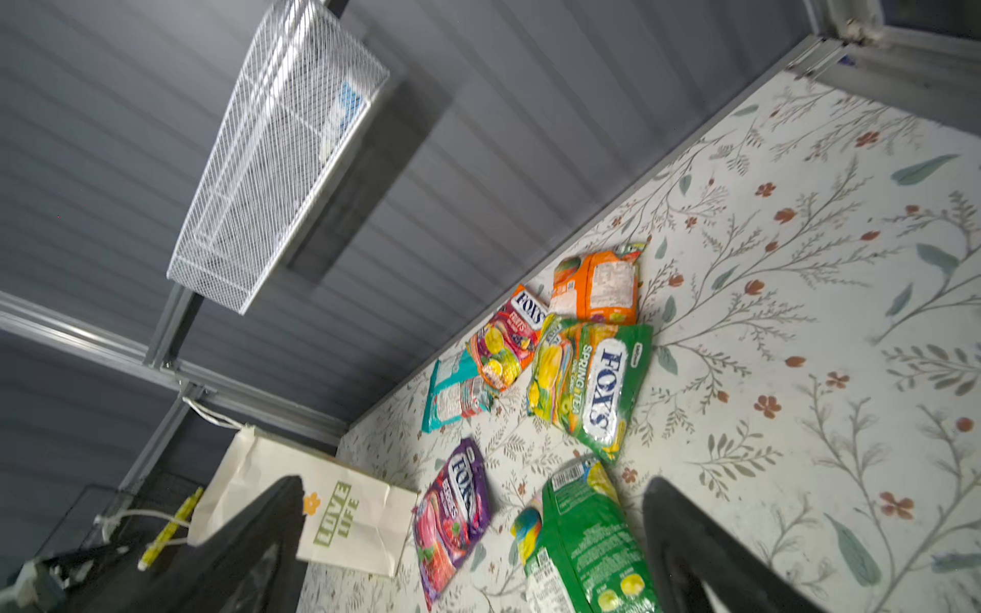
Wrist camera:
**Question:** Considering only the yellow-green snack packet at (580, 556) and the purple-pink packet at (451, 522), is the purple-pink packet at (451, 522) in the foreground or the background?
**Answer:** The background

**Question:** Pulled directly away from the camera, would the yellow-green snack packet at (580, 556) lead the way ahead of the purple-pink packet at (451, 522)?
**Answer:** No

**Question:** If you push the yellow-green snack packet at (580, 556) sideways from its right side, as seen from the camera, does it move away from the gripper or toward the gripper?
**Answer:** Toward the gripper

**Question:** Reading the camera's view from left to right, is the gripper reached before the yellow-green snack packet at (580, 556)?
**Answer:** Yes

